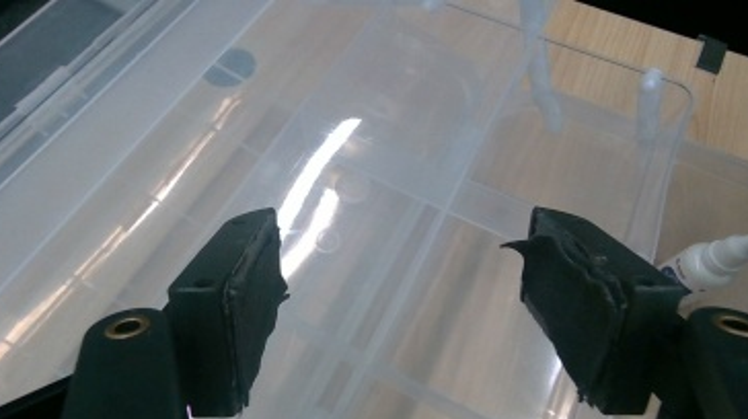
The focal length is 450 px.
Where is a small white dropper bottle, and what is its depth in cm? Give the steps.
Pixel: (712, 257)
Opposite edges: (707, 243), (722, 286)
Apparent span = √((722 - 707)² + (286 - 243)²) = 46 px
Actual span ≈ 2.8 cm
Depth = focal length × actual span / apparent span = 450 × 2.8 / 46 = 27.4 cm
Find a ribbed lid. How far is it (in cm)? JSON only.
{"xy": [379, 155], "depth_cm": 37.0}
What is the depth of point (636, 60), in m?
0.422
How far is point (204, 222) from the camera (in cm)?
33.9
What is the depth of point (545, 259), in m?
0.098
